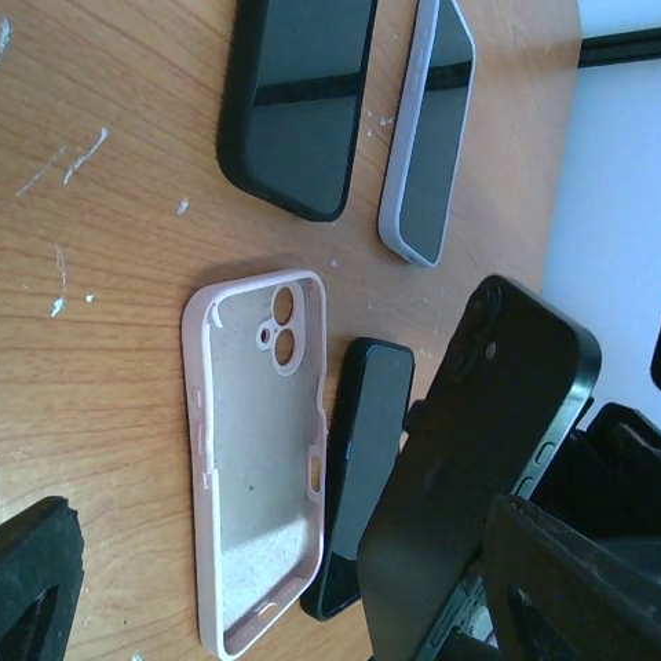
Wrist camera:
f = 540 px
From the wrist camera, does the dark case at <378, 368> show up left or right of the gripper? I'm going with right.
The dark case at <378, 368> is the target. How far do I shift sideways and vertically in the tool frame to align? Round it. The gripper should go 2 inches right and 3 inches down.
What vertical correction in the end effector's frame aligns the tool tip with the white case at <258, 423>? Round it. Move 2 inches down.
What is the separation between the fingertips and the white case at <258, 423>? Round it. 5 inches, roughly.
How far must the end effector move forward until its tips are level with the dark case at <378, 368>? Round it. About 7 inches.
